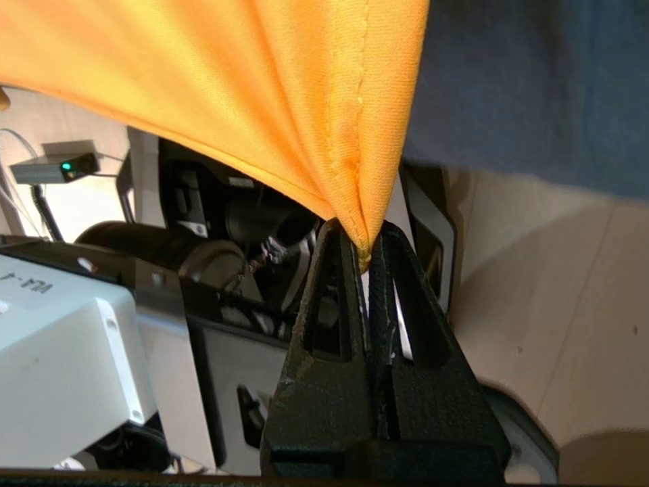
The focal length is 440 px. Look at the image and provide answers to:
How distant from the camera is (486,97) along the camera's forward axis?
5.89 inches

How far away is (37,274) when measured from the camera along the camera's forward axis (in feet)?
1.224

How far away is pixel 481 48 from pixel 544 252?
0.696m

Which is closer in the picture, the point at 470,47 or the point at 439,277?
the point at 470,47

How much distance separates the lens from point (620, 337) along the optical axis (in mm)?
753

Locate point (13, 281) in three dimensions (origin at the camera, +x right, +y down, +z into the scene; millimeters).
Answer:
(-261, 32, 365)

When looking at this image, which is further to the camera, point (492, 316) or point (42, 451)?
point (492, 316)

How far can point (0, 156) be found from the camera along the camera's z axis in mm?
1253

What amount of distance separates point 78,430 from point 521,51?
390 millimetres

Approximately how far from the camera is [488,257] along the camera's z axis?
793mm

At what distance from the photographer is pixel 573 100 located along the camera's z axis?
134 mm

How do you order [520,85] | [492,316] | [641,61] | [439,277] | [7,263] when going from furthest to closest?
1. [492,316]
2. [439,277]
3. [7,263]
4. [520,85]
5. [641,61]

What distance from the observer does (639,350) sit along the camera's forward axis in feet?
2.454

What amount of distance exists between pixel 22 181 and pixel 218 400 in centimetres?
108.3

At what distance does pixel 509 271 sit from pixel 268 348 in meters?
0.631

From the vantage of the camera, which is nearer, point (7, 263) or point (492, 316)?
point (7, 263)

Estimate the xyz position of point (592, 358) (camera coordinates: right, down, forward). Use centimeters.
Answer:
(49.2, 21.1, 79.4)

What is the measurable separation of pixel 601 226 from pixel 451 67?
2.212 ft

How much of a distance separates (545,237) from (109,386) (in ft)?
2.217

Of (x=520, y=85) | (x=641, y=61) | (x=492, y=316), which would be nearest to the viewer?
(x=641, y=61)

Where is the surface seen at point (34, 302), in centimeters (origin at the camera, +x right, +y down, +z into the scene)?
(-22.2, 4.5, 33.3)

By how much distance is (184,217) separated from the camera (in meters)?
0.732

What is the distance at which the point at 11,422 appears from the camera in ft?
0.973
